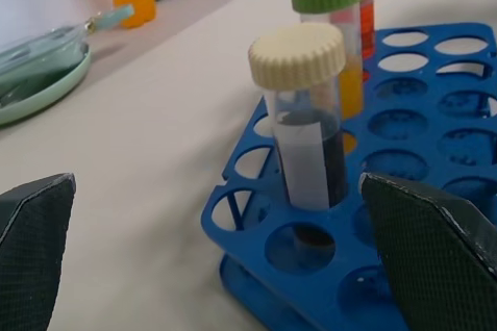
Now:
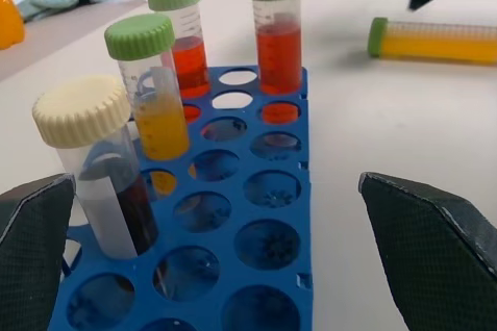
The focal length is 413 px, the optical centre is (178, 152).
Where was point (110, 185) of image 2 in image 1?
[319, 132]
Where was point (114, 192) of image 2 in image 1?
[320, 139]
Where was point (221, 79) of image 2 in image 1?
[385, 41]
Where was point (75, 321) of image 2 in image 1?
[273, 263]
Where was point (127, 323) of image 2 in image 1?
[333, 267]
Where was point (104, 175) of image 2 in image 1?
[313, 121]
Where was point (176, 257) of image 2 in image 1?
hidden
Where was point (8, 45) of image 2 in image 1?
[141, 23]
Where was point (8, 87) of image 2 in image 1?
[148, 61]
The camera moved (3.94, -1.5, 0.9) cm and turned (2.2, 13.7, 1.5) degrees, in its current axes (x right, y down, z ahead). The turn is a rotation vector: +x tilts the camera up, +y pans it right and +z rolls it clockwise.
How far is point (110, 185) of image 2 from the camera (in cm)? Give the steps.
Same point in image 1: (319, 132)
Lens distortion: small
With the camera's turn undone = (319, 132) rotated by (-2.2, -13.7, -1.5) degrees = (215, 146)
Shift in x = 215 - 110 = 105 px
Pixels from centre = 215 - 178 = 37 px
Depth = (focal length · move right - pixels from centre · move ahead) / shift = (413 · 3.94 - 37 · 0.9) / 105 = (1627.22 - 33.3) / 105 = 1593.92 / 105 = 15.2 cm
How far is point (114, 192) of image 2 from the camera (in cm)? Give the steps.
Same point in image 1: (320, 139)
Lens distortion: small
With the camera's turn undone = (320, 139) rotated by (-2.2, -13.7, -1.5) degrees = (216, 153)
Shift in x = 216 - 114 = 102 px
Pixels from centre = 216 - 178 = 38 px
Depth = (focal length · move right - pixels from centre · move ahead) / shift = (413 · 3.94 - 38 · 0.9) / 102 = (1627.22 - 34.2) / 102 = 1593.02 / 102 = 15.6 cm
